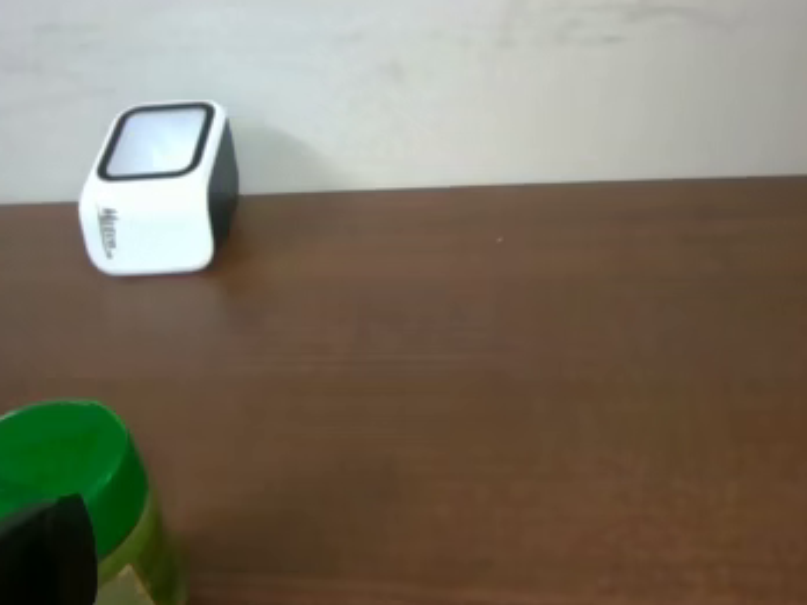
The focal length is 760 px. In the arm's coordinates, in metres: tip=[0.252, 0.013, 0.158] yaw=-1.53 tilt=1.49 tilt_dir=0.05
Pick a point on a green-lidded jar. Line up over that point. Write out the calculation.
Green-lidded jar: pixel (56, 450)
Going straight down, the gripper lands: below the picture
Offset right in the picture ≈ -0.133 m
Offset up in the picture ≈ 0.118 m
Picture right, in the arm's axes = (cos(yaw), sin(yaw)) = (cos(-1.53), sin(-1.53)) = (0.041, -0.999)
Picture up, in the arm's axes = (-sin(yaw), cos(yaw)) = (0.999, 0.041)
Move = offset right * picture right + offset up * picture up = -0.133 * (0.041, -0.999) + 0.118 * (0.999, 0.041) = (0.112, 0.138) m
New position = tip + move = (0.252, 0.013) + (0.112, 0.138) = (0.364, 0.151) m
Length of the move = sqrt(0.112^2 + 0.138^2) = 0.178 m
Already lined up (within 0.02 m)? 0.178 >= 0.02, so no
